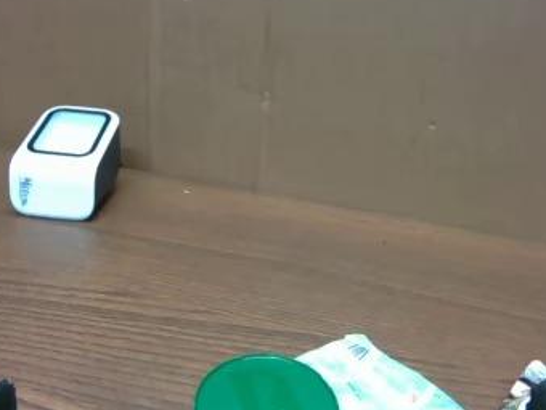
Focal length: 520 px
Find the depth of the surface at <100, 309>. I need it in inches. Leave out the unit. 16.3
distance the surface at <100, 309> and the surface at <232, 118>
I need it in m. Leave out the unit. 0.299
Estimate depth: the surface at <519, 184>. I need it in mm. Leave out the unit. 571
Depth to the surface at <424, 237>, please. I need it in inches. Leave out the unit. 22.8
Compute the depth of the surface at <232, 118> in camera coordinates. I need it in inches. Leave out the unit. 24.8
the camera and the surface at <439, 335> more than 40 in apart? No
